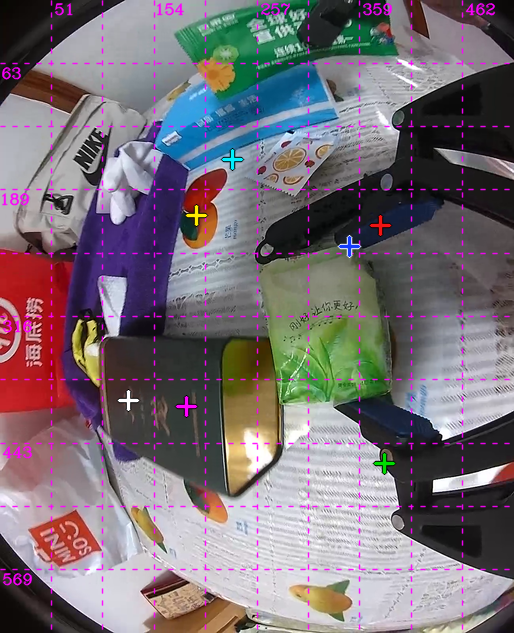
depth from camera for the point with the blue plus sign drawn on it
106mm

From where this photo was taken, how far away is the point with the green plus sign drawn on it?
72mm

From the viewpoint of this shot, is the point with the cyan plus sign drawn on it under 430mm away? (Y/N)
Y

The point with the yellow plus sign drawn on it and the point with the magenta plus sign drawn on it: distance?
167mm

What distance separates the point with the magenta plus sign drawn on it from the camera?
99mm

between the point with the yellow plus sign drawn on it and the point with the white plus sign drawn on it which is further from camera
the point with the yellow plus sign drawn on it

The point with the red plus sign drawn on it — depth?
85mm

